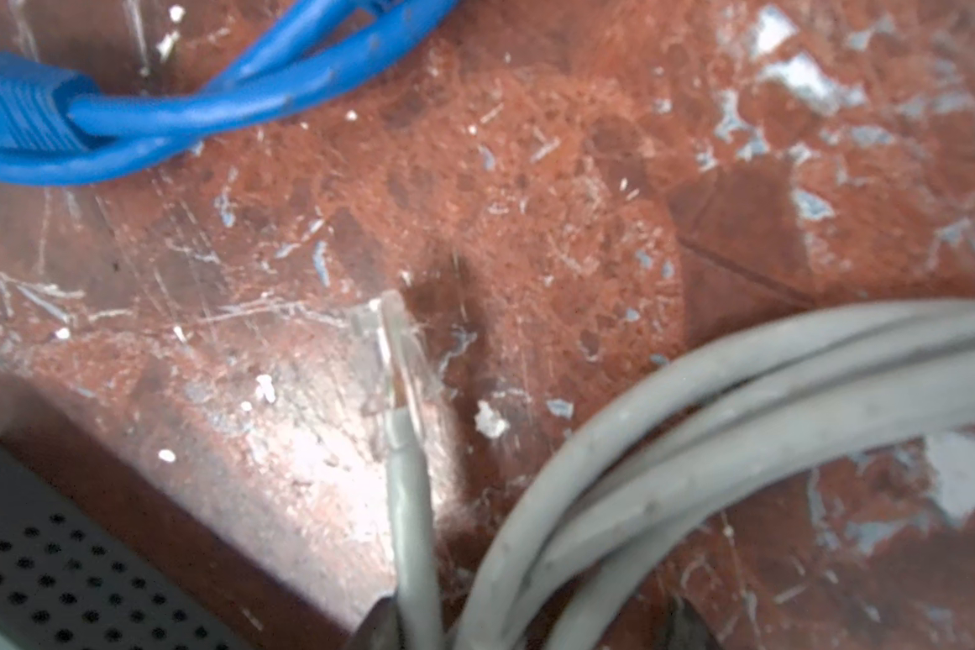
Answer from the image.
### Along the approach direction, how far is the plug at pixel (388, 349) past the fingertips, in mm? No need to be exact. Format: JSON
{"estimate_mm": 24}

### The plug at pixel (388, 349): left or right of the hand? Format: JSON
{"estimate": "left"}

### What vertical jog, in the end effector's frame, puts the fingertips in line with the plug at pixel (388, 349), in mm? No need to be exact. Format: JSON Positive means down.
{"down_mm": -35}

